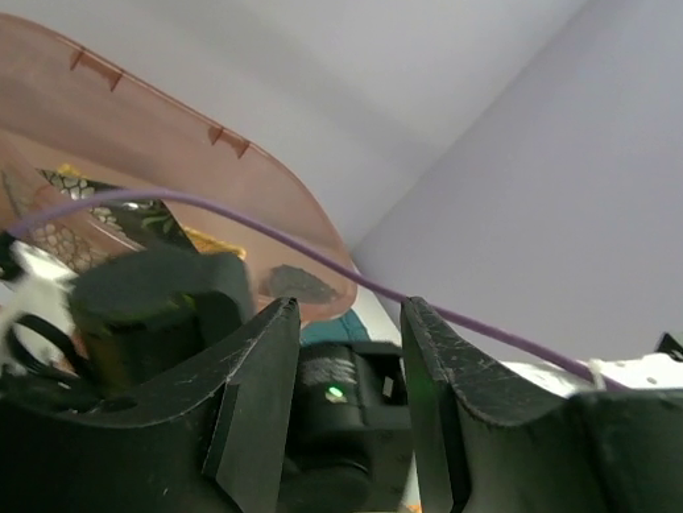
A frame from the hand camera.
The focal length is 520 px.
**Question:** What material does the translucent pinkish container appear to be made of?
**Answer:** The container appears to be made of plastic.

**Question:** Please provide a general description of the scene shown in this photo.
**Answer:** The photo shows black gripper fingers in the foreground, with a dark device bearing a small green light between them. A translucent pinkish container holding several items is behind them on the left, and a thin purple cable stretches across the view. Plain, pale surfaces fill the background.

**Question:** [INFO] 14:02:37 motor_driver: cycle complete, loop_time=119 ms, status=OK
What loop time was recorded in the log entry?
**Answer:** The recorded loop time was 119 ms.

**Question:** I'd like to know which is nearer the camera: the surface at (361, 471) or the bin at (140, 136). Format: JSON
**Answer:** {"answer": "surface at (361, 471)"}

